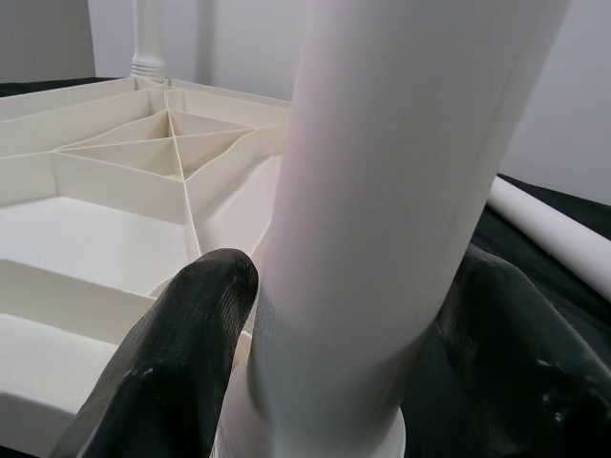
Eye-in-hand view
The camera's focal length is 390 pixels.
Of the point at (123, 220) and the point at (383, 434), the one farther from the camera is the point at (123, 220).
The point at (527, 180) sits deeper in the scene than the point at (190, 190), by 0.202 m.
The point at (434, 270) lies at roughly 0.066 m from the camera.
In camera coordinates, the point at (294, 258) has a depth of 0.070 m.
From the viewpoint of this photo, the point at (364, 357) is 0.070 m away.
